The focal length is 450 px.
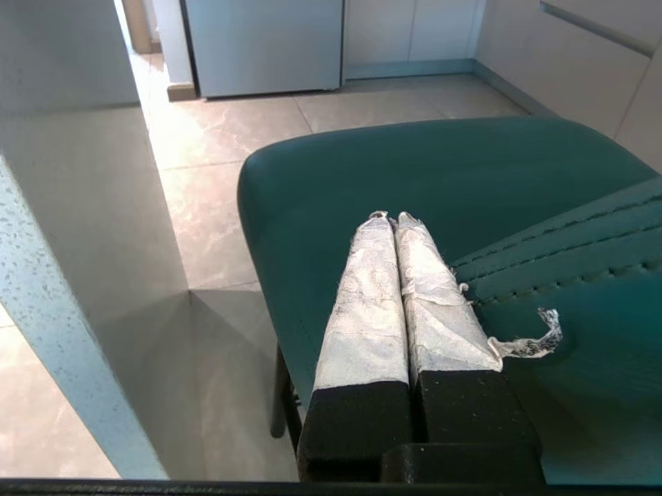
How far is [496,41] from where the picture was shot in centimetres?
193.0

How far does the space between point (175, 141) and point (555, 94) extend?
4.789ft

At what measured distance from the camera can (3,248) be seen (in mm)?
262

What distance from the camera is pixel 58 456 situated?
2.698 feet

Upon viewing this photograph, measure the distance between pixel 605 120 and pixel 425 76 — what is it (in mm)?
1025

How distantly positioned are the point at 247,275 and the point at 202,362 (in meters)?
0.275

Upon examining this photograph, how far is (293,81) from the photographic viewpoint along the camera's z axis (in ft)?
6.682

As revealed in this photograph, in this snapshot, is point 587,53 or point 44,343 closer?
point 44,343

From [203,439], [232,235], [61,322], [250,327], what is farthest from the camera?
[232,235]

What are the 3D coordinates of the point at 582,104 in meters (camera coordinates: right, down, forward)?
(0.908, -0.519, 1.567)

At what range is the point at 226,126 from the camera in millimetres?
1840

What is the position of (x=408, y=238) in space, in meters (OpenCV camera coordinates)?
(0.021, -0.003, 0.120)

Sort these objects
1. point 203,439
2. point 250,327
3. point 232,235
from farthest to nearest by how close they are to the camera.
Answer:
point 232,235 → point 250,327 → point 203,439

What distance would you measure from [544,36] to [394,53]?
0.744 metres

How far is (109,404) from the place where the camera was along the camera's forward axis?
0.374 meters

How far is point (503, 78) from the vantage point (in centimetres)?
195.8

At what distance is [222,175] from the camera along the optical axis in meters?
1.564

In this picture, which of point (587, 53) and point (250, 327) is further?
point (587, 53)

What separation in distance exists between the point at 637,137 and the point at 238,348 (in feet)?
4.524

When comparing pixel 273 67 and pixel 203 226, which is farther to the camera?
pixel 273 67

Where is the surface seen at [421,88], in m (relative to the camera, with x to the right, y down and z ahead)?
(0.443, -0.776, 2.167)

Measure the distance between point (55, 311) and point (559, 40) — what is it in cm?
185.2

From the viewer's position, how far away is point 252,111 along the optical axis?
1.949 meters
